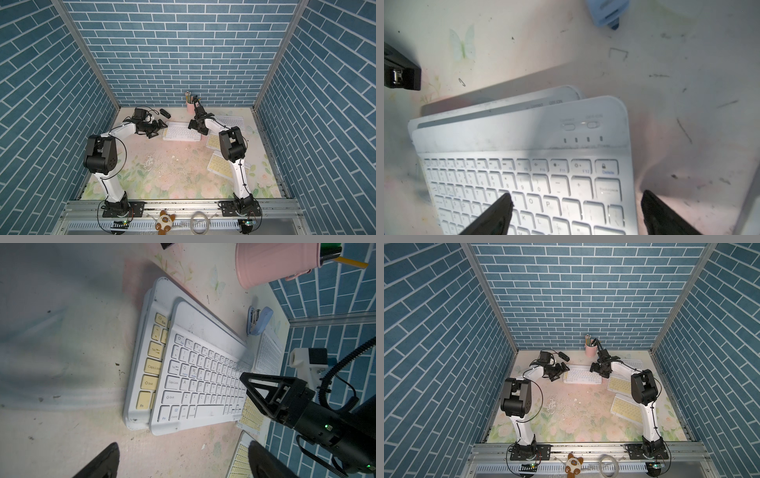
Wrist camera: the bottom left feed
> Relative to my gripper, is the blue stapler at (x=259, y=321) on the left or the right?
right
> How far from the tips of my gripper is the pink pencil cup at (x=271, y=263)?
282mm
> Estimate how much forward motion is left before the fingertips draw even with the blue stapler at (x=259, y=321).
242mm
